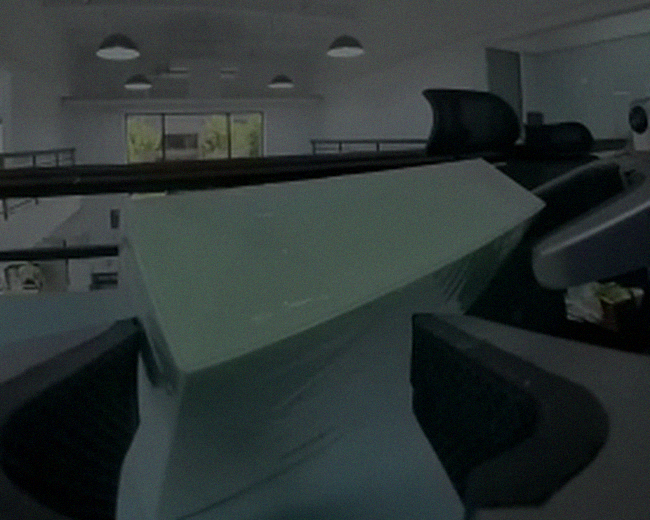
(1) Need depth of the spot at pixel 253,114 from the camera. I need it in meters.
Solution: 6.26 metres
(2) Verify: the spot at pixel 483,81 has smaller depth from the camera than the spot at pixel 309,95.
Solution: Yes
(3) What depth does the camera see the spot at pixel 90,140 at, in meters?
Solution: 5.39 metres
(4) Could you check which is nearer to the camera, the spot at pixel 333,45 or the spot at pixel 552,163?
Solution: The spot at pixel 552,163
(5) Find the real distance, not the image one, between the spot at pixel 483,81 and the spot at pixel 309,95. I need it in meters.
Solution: 3.51 metres
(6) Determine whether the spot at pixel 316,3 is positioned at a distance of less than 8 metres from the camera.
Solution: Yes
